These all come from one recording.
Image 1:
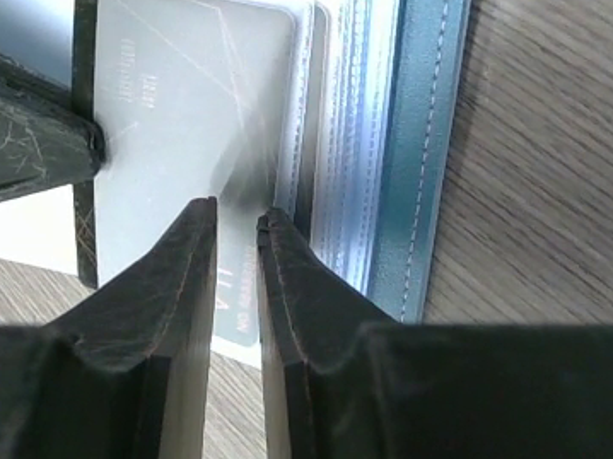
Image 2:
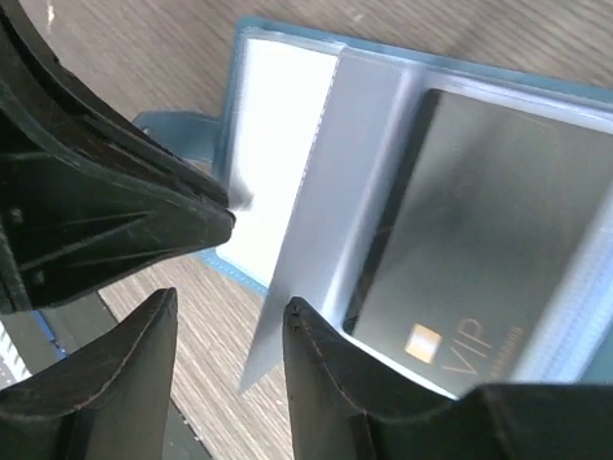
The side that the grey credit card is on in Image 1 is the left.
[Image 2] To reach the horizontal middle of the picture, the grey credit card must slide left.
